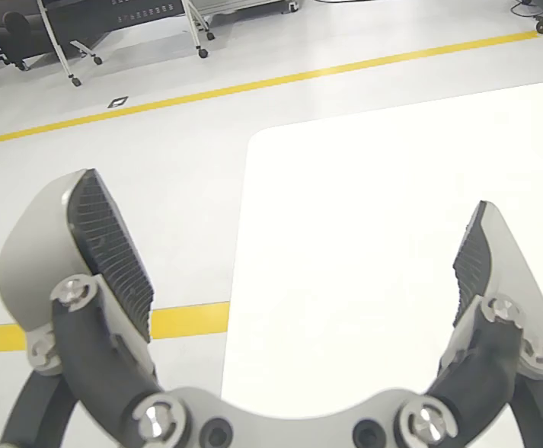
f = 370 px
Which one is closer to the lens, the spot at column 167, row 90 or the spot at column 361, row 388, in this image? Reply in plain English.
the spot at column 361, row 388
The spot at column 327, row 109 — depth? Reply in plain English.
Somewhere near 1.82 metres.
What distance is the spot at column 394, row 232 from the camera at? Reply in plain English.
The spot at column 394, row 232 sits about 0.34 metres away.
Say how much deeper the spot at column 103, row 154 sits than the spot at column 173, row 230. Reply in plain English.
Something like 0.51 metres.
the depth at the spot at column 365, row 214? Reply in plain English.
Depth: 0.37 metres.
